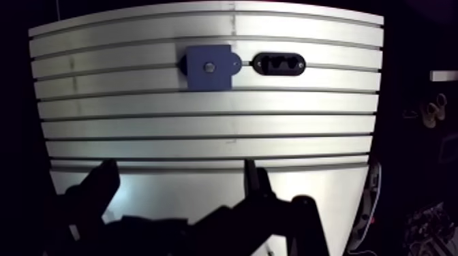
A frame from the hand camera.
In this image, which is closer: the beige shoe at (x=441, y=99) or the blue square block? blue square block
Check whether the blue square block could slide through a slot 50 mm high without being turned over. No
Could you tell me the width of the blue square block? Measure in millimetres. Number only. 76
